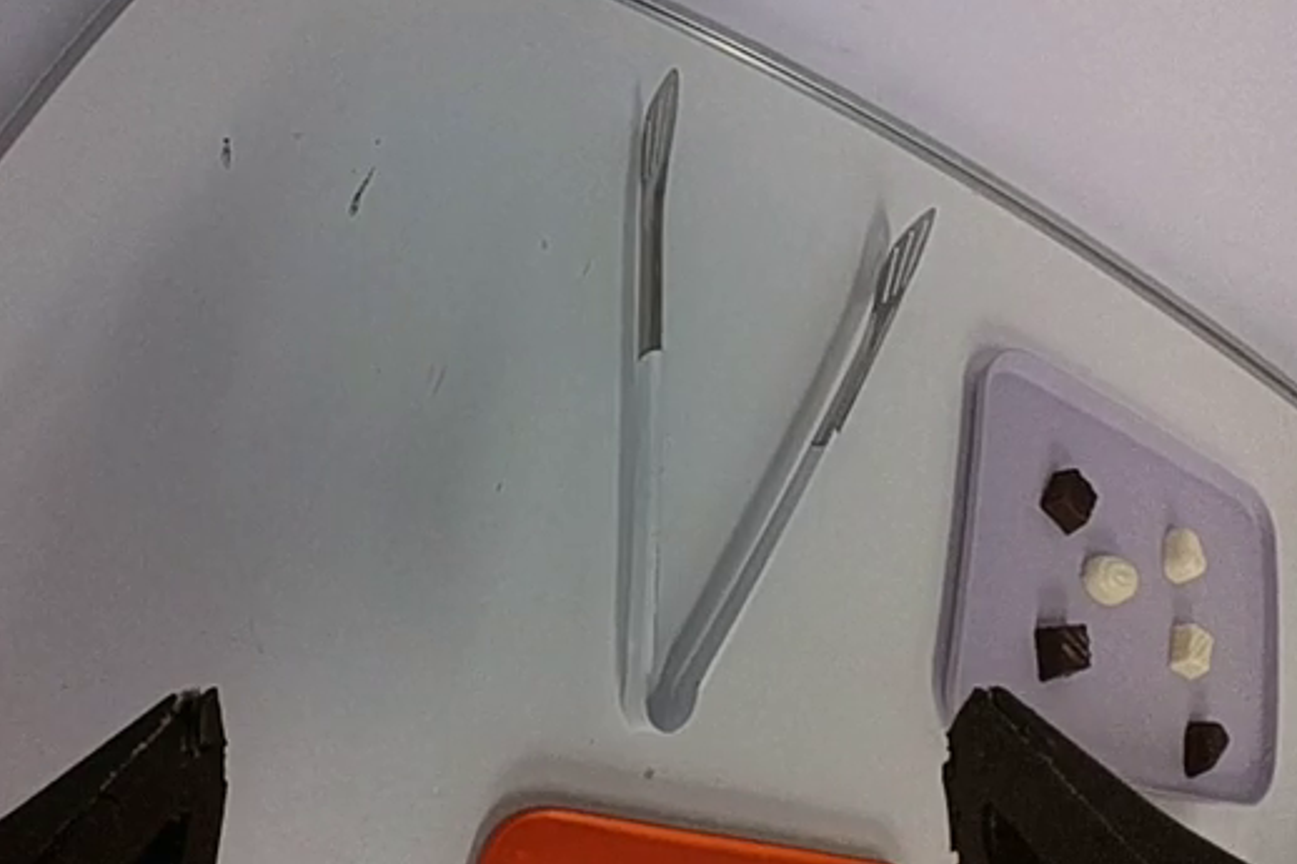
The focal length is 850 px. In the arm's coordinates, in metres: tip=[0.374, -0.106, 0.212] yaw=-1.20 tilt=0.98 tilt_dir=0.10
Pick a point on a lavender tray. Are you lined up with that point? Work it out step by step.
Lavender tray: pixel (1042, 421)
Going straight down, the gripper lands at: (367, 737)
Error right in the picture ≈ 0.342 m
Error up in the picture ≈ 0.153 m
Picture right, in the arm's axes = (cos(yaw), sin(yaw)) = (cos(-1.20), sin(-1.20)) = (0.362, -0.932)
Picture up, in the arm's axes = (-sin(yaw), cos(yaw)) = (0.932, 0.362)
Move = error right · picture right + error up · picture up = 0.342 · (0.362, -0.932) + 0.153 · (0.932, 0.362) = (0.266, -0.263) m
Goal = tip + move = (0.374, -0.106) + (0.266, -0.263) = (0.640, -0.369) m
Length of the move = √(0.266² + (-0.263)²) = 0.374 m
Lined up (within 0.02 m)? 0.374 ≥ 0.02, so no
